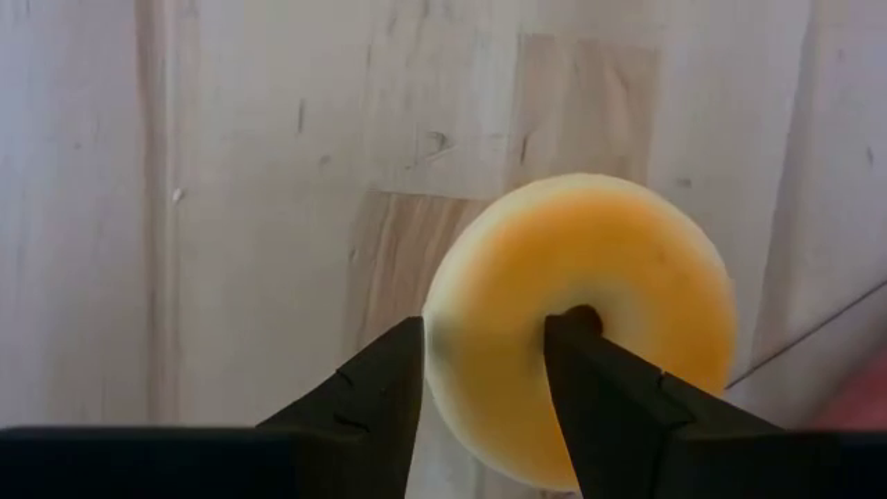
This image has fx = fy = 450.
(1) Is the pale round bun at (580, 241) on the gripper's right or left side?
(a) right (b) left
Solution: (a)
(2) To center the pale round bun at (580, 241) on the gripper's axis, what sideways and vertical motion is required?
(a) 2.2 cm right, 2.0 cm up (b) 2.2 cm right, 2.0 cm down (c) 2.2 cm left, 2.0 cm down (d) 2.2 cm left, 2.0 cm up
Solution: (a)
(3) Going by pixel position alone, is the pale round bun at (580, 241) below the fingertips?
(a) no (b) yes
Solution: (a)
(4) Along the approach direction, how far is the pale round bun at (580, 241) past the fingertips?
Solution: 0.8 cm
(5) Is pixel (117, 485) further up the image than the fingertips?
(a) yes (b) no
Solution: (b)
